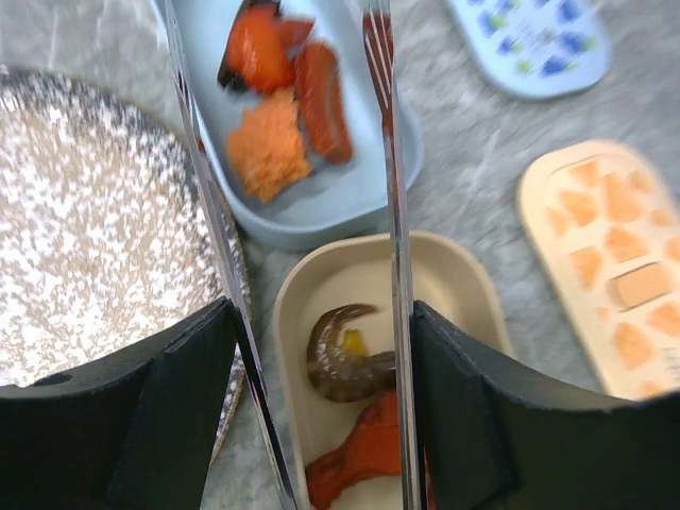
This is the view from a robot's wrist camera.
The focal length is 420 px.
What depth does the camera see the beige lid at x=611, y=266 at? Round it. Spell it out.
Twenty-four centimetres.
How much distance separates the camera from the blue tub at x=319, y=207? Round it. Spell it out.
Twenty-three centimetres.
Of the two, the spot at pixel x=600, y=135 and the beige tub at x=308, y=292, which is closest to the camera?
The beige tub at x=308, y=292.
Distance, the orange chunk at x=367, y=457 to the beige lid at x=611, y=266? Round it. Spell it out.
Eighteen centimetres.
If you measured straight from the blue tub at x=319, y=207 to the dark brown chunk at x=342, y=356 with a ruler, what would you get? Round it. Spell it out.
Eight centimetres.
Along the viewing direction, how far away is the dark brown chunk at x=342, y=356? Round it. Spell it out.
Twenty centimetres.
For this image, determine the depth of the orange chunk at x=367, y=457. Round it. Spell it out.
Eighteen centimetres.
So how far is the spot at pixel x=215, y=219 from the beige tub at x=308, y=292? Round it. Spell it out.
Six centimetres.
